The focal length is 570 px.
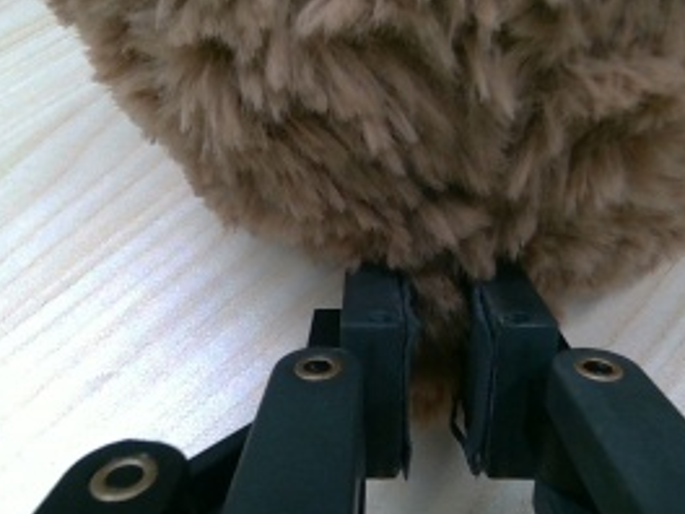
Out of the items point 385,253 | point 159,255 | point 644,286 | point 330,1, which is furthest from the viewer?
point 159,255

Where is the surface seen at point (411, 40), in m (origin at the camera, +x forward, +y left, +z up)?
(0.065, -0.008, 0.025)

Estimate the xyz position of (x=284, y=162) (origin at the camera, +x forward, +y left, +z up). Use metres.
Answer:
(0.077, 0.008, 0.013)

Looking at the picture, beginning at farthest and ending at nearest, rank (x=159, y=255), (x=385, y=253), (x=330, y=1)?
(x=159, y=255)
(x=385, y=253)
(x=330, y=1)

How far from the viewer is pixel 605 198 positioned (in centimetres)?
7.5

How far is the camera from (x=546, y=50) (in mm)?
64

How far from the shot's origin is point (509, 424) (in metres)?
0.08

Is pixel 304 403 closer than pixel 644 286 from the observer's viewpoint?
Yes

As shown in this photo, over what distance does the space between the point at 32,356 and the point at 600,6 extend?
0.412 feet

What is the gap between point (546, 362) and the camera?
74mm

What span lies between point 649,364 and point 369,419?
6.2 cm

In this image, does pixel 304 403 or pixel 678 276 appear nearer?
pixel 304 403

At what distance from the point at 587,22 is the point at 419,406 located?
0.06 m

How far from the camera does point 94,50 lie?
0.255 ft

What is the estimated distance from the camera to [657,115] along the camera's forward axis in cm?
6.9

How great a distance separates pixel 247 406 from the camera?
0.370 feet

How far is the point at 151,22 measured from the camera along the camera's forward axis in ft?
0.24

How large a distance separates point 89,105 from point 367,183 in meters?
0.12

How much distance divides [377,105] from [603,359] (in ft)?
0.14

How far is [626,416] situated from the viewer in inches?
2.33

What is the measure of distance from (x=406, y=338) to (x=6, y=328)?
99 mm

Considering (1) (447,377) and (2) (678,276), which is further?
(2) (678,276)

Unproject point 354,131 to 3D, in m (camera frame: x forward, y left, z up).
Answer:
(0.072, -0.002, 0.016)
